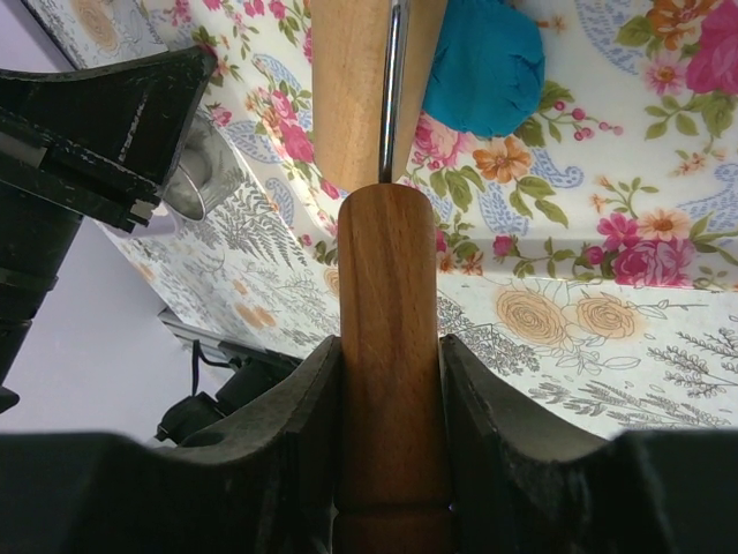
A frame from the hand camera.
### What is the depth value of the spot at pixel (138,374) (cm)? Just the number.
82.8

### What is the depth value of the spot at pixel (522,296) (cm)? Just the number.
24.9

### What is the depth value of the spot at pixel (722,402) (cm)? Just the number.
21.4

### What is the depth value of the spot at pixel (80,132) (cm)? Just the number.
23.0

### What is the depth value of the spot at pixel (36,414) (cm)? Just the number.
73.1

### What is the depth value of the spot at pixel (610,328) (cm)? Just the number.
22.7

